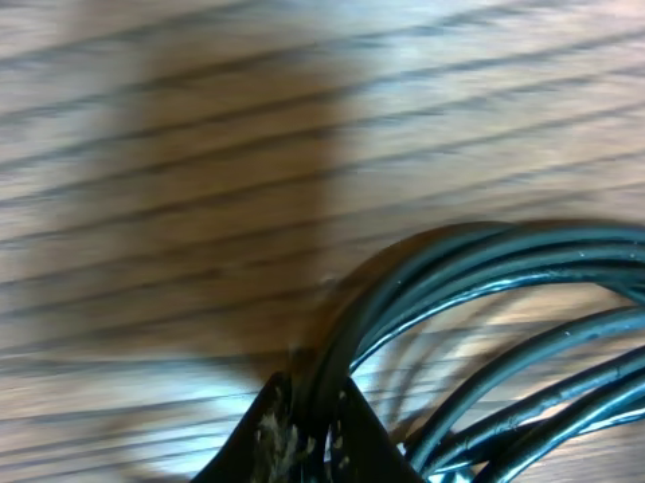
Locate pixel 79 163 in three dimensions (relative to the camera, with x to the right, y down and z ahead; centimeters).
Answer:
(-4.3, -1.4, 7.6)

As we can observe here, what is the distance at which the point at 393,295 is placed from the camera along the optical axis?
0.090 metres

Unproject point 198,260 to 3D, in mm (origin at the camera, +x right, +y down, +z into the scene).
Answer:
(-24, 4, 85)

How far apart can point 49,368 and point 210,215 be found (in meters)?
0.047

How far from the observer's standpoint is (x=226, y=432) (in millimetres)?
99

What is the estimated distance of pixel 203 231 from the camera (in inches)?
3.26

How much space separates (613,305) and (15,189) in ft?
0.418

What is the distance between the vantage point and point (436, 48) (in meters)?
0.078

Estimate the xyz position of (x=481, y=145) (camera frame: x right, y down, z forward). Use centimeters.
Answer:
(3.1, -1.9, 8.5)

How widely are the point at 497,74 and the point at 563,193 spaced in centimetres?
2.9

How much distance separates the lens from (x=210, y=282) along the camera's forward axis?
8.6 centimetres

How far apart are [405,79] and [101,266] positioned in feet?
0.218

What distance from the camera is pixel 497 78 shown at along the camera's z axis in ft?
0.266

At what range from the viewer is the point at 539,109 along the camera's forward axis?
0.084 metres

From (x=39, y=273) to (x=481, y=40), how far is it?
0.303ft

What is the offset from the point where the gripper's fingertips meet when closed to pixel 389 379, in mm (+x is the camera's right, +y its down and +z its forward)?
(18, -3, 5)

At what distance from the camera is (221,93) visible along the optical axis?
0.075 metres

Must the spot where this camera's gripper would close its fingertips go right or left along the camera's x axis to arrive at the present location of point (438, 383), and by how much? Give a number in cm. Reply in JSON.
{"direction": "right", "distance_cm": 3.0}

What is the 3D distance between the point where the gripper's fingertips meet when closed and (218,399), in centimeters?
2.1

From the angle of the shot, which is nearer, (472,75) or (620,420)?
(472,75)

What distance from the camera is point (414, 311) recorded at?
0.092 m

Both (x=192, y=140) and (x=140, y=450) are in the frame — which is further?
(x=140, y=450)

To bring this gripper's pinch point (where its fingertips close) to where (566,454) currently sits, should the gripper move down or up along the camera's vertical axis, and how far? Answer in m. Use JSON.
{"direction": "down", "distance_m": 0.023}
